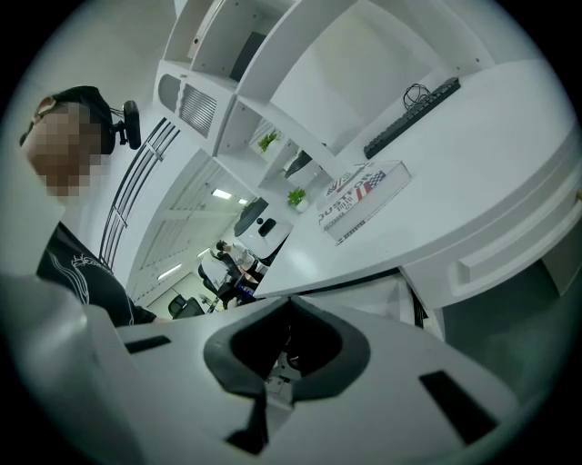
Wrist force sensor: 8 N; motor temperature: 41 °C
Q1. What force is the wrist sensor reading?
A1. The wrist force sensor reads 8 N.

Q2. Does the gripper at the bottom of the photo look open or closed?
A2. I can't tell for sure from this view whether the gripper is open or closed.

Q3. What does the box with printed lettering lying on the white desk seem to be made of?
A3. Cardboard or thick paper

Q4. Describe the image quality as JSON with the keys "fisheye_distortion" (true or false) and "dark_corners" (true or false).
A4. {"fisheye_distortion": true, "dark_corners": true}

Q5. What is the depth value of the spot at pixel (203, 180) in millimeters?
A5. 2554 millimetres

